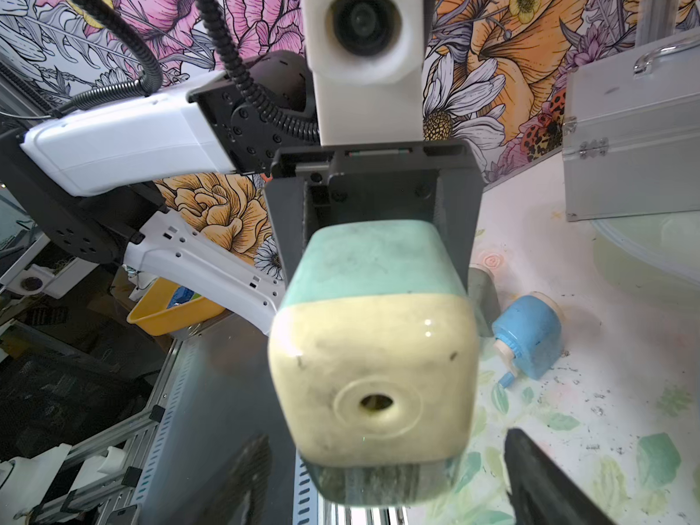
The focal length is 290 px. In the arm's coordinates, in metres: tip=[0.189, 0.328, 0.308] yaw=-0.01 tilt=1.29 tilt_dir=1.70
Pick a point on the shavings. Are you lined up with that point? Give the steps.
Shavings: pixel (573, 372)
Where the gripper would land if it went straight down: (387, 442)
Error right in the image ≈ 0.105 m
Error up in the image ≈ 0.144 m
Image right, in the arm's axes = (cos(yaw), sin(yaw)) = (cos(-0.01), sin(-0.01)) = (1.000, -0.010)
Image up, in the arm's axes = (-sin(yaw), cos(yaw)) = (0.010, 1.000)
Move = error right · image right + error up · image up = 0.105 · (1.000, -0.010) + 0.144 · (0.010, 1.000) = (0.106, 0.143) m
Goal = tip + move = (0.189, 0.328) + (0.106, 0.143) = (0.295, 0.471) m
Distance to move = √(0.106² + 0.143²) = 0.178 m
Lined up (within 0.02 m)? 0.178 ≥ 0.02, so no
